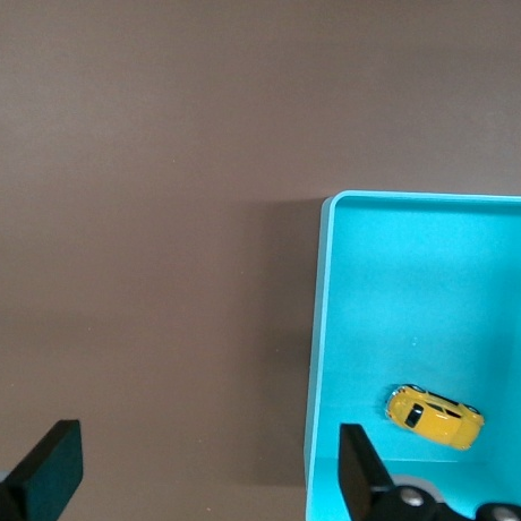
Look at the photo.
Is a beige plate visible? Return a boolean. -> False
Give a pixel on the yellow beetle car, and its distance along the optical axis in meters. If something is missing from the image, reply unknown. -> (434, 416), 0.45 m
